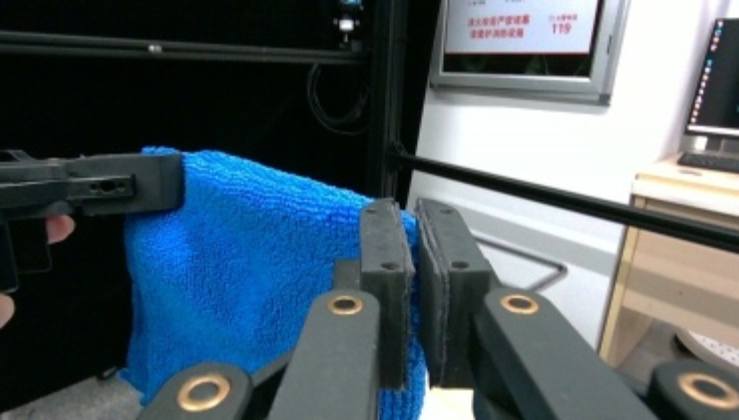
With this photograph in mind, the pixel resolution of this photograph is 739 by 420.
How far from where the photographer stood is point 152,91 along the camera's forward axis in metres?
1.089

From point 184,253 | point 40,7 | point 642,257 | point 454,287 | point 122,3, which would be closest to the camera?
point 454,287

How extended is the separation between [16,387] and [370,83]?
1.314 m

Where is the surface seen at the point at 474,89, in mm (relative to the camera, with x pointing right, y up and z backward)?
(360, 415, -1489)

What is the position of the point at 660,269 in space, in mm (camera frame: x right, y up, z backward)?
(828, -168, -1235)

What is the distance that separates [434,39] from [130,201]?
151.2cm

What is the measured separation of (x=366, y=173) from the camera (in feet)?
5.379

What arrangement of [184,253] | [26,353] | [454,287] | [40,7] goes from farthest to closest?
[26,353] → [40,7] → [184,253] → [454,287]

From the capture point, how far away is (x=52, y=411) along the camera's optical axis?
1.230 metres

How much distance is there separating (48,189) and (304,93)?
4.187 ft

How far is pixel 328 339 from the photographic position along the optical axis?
0.204ft

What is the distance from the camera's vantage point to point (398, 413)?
0.341 feet

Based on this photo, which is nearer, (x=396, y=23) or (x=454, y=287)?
(x=454, y=287)

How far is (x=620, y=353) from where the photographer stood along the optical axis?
1.502 m

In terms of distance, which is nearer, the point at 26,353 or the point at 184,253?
the point at 184,253

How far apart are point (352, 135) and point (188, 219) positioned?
138.1 centimetres

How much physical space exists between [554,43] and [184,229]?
1341mm

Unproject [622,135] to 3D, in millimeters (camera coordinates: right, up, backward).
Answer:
(697, 207, -1195)

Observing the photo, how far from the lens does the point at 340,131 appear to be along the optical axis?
4.878 ft

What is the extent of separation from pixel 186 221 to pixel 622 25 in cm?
129.5

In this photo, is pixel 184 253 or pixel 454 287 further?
pixel 184 253

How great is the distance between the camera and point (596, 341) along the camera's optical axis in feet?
4.500

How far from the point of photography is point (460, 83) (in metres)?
1.511
